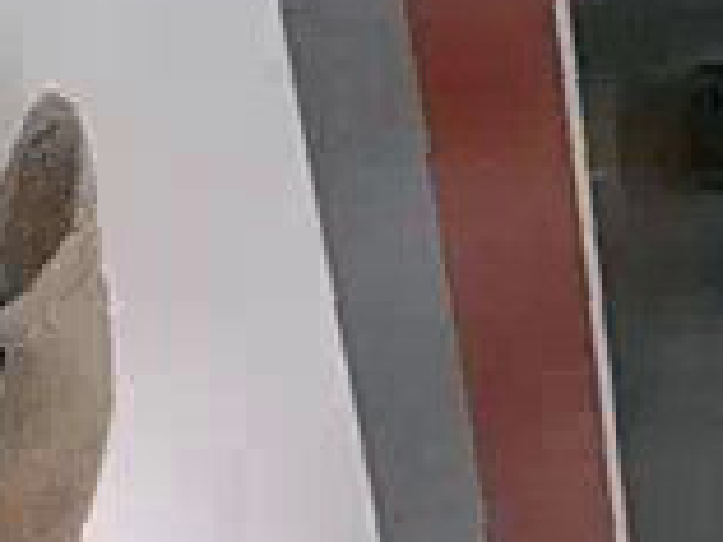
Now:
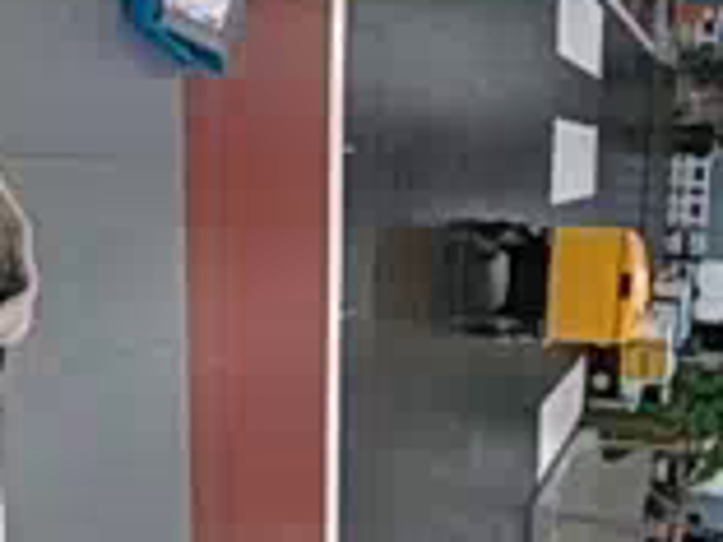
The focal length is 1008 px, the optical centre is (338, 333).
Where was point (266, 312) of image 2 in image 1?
[511, 179]
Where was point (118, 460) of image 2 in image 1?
[384, 341]
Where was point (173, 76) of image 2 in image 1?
out of view
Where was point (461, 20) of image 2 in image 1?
out of view
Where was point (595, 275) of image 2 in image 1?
out of view
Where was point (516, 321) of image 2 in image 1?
out of view
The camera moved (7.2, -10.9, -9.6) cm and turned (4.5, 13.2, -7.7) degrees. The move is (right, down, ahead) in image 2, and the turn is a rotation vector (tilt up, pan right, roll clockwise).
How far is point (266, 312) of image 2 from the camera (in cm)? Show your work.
In image 1: (511, 179)
Lens distortion: small
With the camera's turn undone = (511, 179) rotated by (-4.5, -13.2, 7.7) degrees = (290, 269)
Disparity in y = 269 - 312 = -43 px
Pixels from centre = 269 - 333 = -64 px
Depth = (focal length · move down - pixels from centre · move ahead) / disparity = (1008 · (-10.9) - (-64) · (-9.6)) / (-43) = (-10987.2 - 614.4) / (-43) = -11601.6 / (-43) = 269.8 cm
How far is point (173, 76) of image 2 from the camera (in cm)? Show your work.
In image 1: out of view, so can't triangulate
Estimated depth ≈ 215.5 cm
